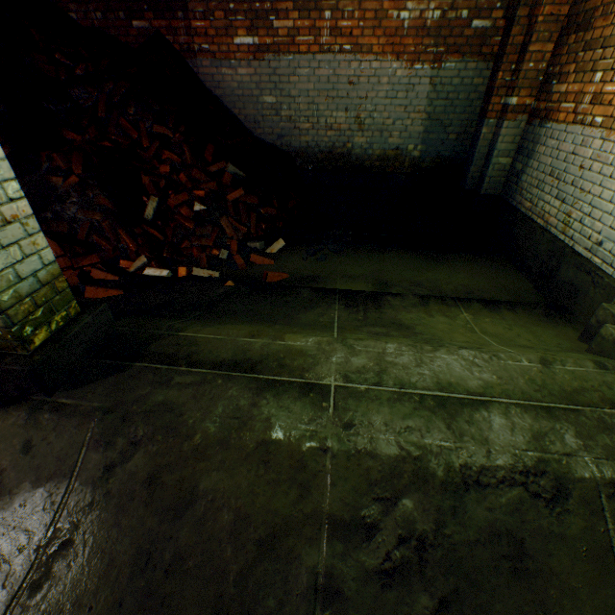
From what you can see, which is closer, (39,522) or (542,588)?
(542,588)

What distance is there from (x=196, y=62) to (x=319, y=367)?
5.54m

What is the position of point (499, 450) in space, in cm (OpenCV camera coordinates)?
(96, 71, 153)

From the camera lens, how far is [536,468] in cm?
146

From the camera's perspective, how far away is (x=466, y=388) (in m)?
1.85

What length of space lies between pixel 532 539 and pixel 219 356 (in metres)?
1.85

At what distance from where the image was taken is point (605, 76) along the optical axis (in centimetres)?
302

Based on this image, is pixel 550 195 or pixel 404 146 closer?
pixel 550 195

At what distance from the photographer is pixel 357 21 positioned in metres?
4.41

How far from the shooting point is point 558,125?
3.64 metres

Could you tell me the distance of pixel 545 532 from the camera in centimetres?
136

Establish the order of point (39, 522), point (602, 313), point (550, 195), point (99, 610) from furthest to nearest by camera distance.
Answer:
point (550, 195) → point (602, 313) → point (39, 522) → point (99, 610)

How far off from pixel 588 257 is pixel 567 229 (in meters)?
0.48

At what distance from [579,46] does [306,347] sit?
14.9 feet

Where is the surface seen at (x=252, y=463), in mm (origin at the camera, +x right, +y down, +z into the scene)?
(-274, 774, 1523)

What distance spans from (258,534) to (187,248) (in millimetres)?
3851

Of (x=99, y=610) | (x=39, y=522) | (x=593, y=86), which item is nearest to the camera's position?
(x=99, y=610)

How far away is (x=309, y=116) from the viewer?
5.19 meters

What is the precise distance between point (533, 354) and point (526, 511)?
1.12 metres

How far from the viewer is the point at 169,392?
5.89 ft

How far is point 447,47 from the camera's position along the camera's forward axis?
14.7 feet

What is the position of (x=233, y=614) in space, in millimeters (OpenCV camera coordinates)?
(-298, 1246, 1248)

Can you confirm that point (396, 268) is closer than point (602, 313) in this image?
No
